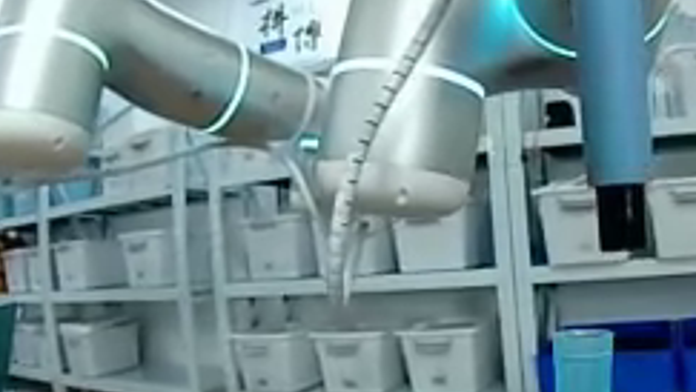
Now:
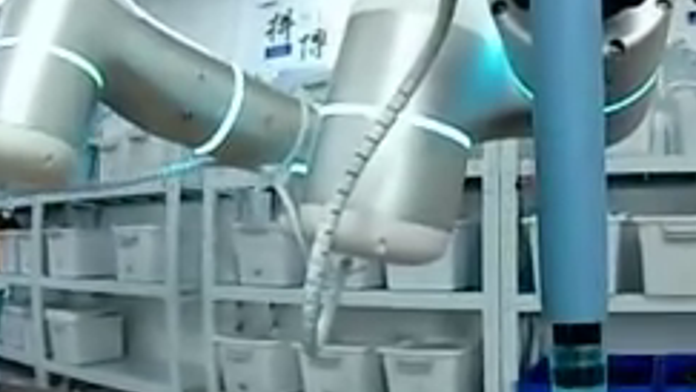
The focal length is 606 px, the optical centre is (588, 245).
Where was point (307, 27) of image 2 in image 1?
[301, 20]
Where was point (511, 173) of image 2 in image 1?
[516, 146]
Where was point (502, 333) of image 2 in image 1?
[518, 307]
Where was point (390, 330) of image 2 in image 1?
[406, 313]
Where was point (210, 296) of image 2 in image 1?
[223, 294]
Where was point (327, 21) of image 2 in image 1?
[321, 11]
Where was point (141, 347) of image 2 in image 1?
[157, 354]
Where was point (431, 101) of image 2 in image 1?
[444, 52]
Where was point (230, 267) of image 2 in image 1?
[241, 264]
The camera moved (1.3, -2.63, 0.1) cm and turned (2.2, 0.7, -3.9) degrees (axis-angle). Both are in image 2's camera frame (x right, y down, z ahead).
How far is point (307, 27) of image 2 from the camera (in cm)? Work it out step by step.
Same point in image 1: (301, 20)
Lens distortion: too large to triangulate
Estimated depth ≈ 251.8 cm
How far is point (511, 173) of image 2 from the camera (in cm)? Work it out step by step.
Same point in image 1: (516, 146)
Lens distortion: small
Corrected for the turn = (516, 146) rotated by (-2.2, -0.7, 3.9) degrees = (515, 165)
Shift in y = 165 - 173 = -8 px, too small to triangulate
Estimated depth ≈ 184.7 cm
